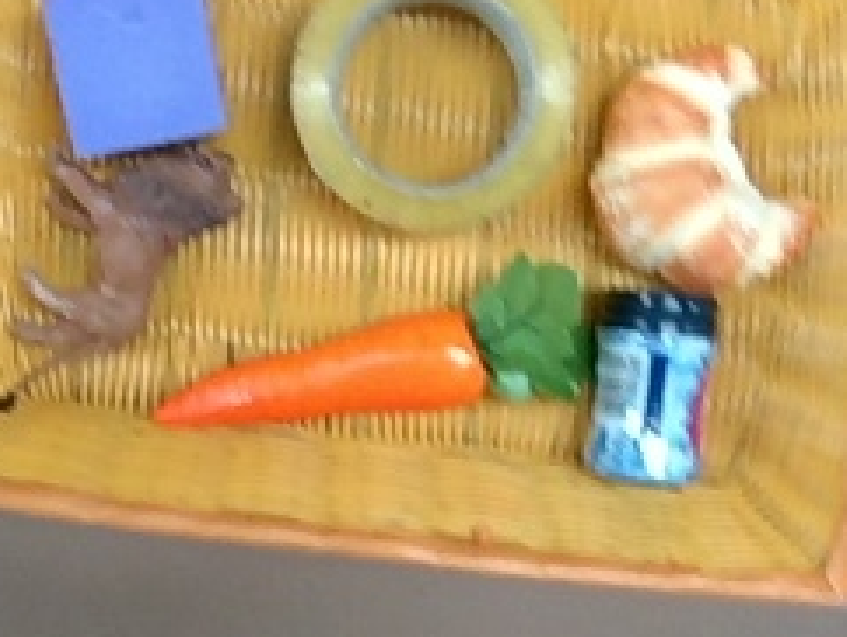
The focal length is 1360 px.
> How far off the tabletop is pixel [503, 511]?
32 millimetres
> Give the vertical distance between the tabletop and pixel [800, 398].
19 millimetres
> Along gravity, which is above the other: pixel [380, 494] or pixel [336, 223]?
Pixel [380, 494]
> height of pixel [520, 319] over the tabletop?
32 millimetres
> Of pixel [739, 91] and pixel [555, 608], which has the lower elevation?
Pixel [555, 608]
